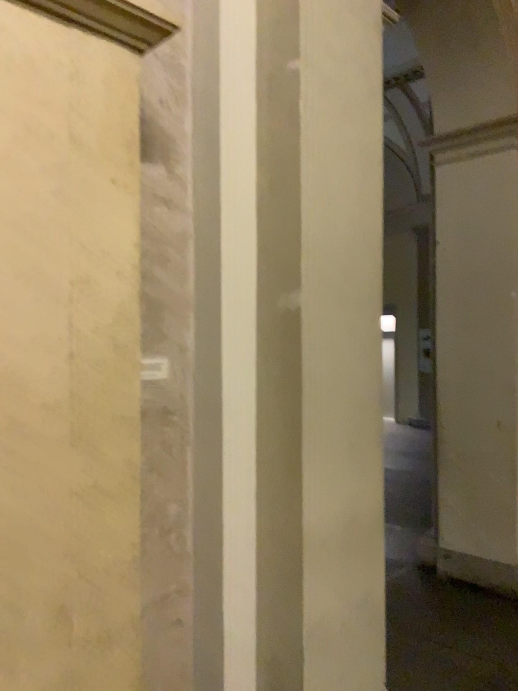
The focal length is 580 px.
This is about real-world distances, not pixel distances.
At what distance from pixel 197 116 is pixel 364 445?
1.41m

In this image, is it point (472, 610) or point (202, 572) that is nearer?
point (202, 572)

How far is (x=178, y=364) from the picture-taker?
209cm

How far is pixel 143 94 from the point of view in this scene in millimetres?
1980

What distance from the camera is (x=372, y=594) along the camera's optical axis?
7.82 feet

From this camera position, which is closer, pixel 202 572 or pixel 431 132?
pixel 202 572

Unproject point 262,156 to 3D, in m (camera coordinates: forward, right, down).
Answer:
(2.13, 0.01, -0.69)

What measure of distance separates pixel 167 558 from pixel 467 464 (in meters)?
2.75

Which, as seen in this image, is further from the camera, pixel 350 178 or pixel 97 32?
pixel 350 178

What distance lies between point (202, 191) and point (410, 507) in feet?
11.1

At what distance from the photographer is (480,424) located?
406 centimetres

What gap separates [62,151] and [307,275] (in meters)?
0.91

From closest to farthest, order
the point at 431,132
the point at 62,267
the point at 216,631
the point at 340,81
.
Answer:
1. the point at 62,267
2. the point at 216,631
3. the point at 340,81
4. the point at 431,132

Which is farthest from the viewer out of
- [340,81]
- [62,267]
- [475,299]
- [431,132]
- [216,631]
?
[431,132]

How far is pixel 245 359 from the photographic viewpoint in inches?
83.1

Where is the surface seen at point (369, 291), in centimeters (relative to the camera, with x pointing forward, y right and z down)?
(237, 45, -21)

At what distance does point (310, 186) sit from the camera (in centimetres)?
207

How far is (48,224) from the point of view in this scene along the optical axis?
4.90ft

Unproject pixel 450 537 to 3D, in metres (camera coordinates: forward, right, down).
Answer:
(4.19, 1.38, 1.40)

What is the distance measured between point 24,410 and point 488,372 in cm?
337

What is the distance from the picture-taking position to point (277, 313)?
2074 millimetres

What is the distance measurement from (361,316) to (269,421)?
23.1 inches

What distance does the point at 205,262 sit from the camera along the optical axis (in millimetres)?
2076
